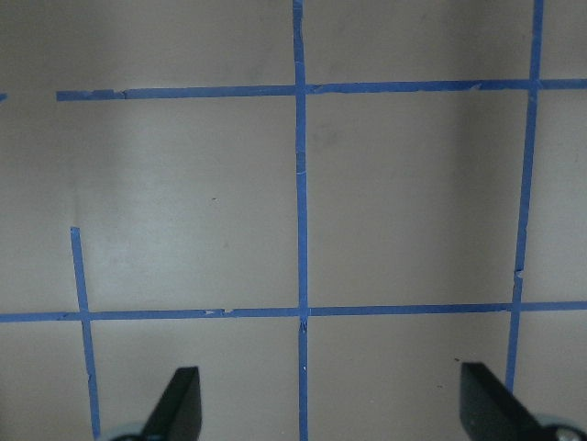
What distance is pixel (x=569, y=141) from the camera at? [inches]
17.5 in.
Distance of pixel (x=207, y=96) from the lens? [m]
0.437 m.
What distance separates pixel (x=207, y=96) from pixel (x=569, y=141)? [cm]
37.9 cm.
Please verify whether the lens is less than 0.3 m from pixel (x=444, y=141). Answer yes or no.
No.
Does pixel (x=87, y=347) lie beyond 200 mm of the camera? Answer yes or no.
Yes.
